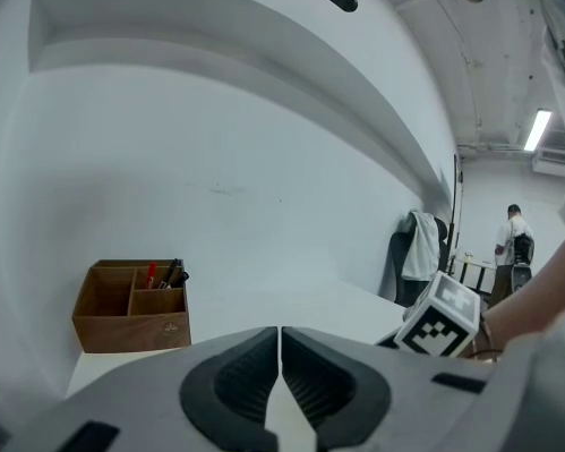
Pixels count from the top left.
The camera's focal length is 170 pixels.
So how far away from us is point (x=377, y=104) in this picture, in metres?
It's roughly 0.562 metres from the lens.
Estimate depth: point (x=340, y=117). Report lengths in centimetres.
Close to 62.0 centimetres.
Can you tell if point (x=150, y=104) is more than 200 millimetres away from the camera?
Yes.
